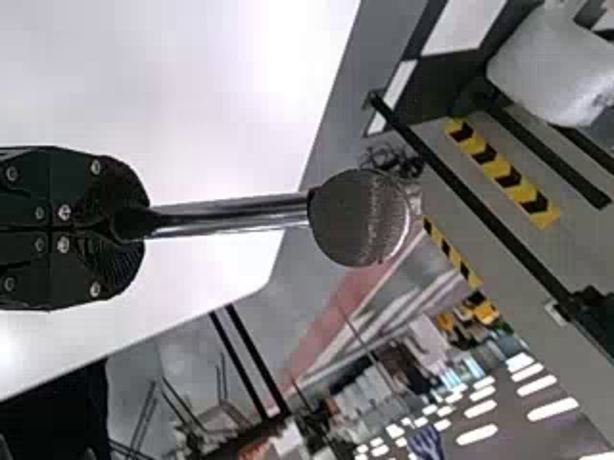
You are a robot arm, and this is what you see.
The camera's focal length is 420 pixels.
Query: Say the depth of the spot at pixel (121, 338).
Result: The camera is 73.0 cm from the spot at pixel (121, 338).
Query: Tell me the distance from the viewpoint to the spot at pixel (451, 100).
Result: The depth is 235.2 cm.
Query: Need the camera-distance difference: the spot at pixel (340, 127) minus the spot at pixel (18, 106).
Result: Looks like 165.3 cm.
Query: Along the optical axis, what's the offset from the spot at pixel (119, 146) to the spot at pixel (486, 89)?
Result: 194.1 cm farther.
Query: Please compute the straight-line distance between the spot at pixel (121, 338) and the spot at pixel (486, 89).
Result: Around 229.6 cm, point to point.
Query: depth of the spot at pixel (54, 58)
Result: The depth is 30.4 cm.
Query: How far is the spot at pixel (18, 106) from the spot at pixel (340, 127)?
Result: Best guess: 174.0 cm.
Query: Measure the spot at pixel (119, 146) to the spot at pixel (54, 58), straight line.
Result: About 10.9 cm apart.
